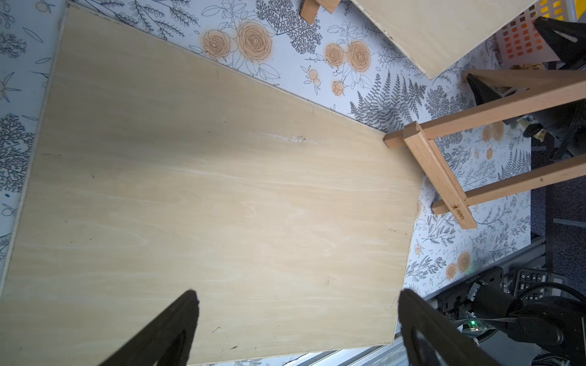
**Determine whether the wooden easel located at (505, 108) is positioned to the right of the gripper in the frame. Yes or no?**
yes

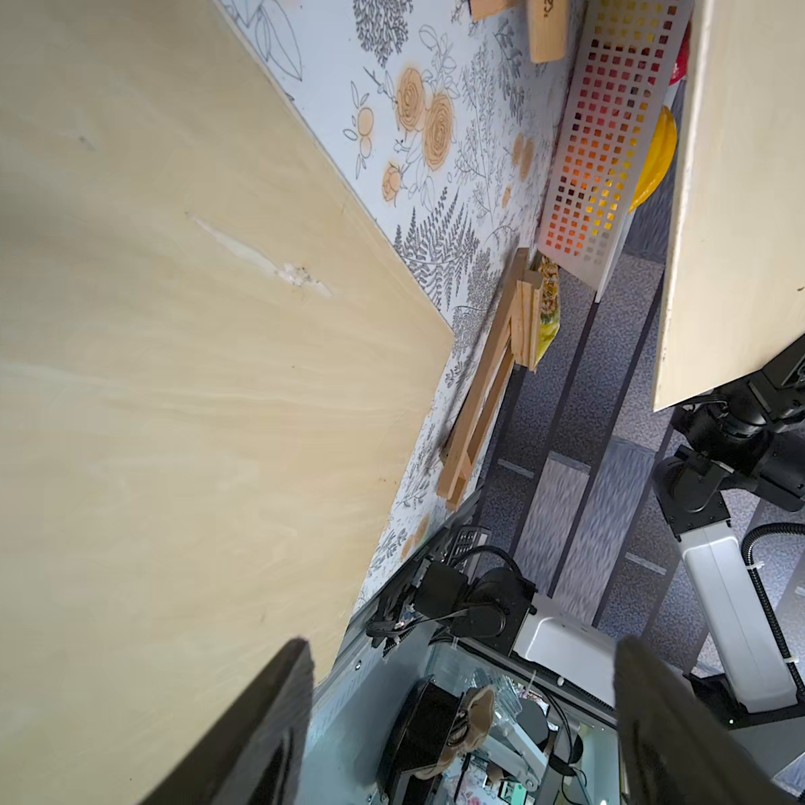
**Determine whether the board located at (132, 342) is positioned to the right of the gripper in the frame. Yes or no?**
no

